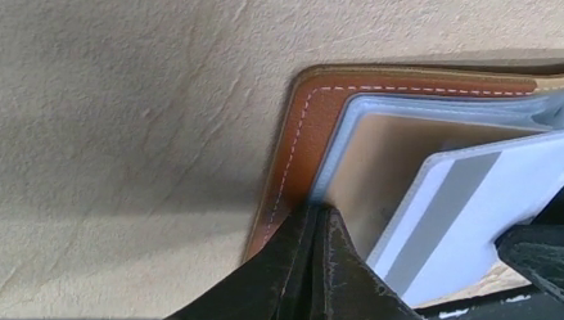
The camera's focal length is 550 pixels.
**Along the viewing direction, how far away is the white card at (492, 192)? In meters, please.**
Approximately 0.146 m.

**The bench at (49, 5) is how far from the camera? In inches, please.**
About 3.4 in.

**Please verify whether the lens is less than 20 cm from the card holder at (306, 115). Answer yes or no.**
Yes.

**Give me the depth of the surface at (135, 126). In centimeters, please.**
Looks like 11.1 cm.

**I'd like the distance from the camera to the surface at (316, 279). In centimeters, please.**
Looks like 9.5 cm.

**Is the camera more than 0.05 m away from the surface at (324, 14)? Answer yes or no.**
Yes.

